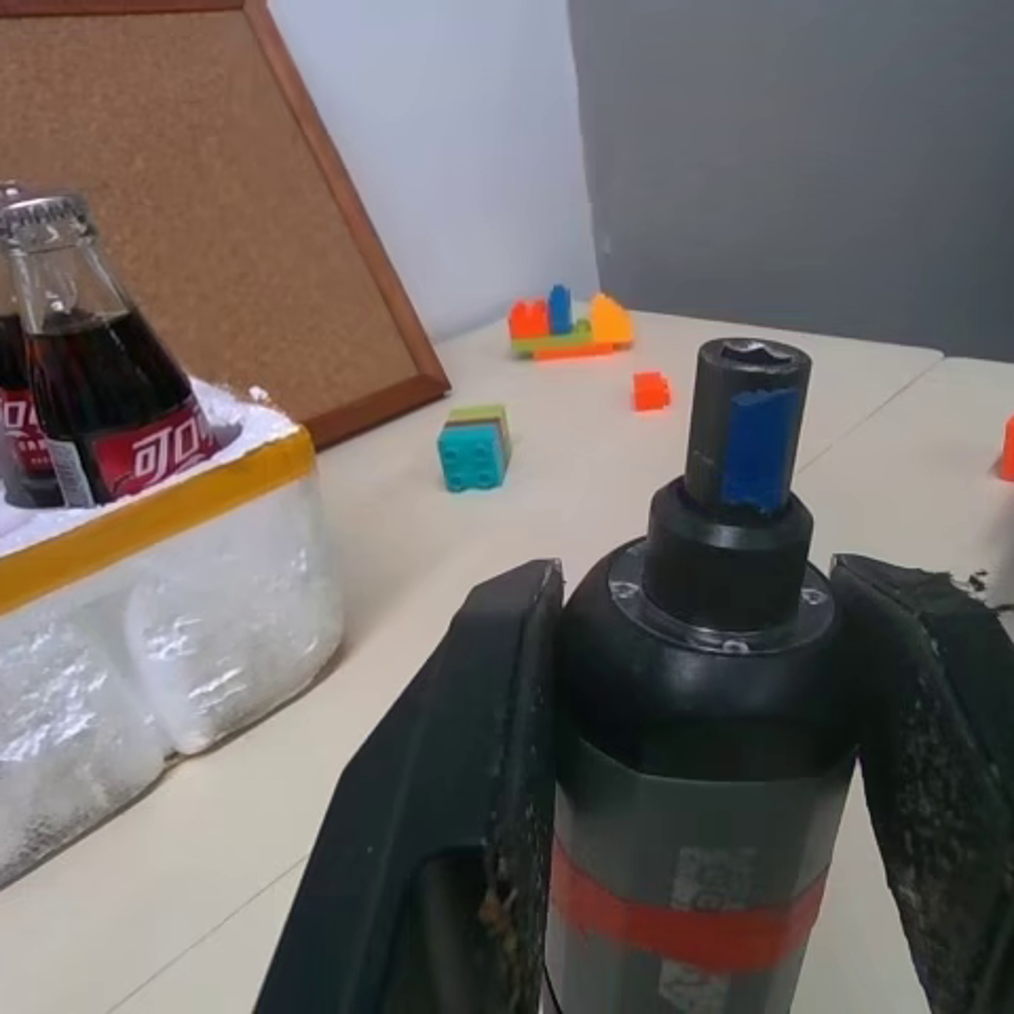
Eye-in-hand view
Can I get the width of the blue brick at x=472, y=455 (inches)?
It measures about 1.3 inches.
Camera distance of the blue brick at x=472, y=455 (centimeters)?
That's 45.9 centimeters.
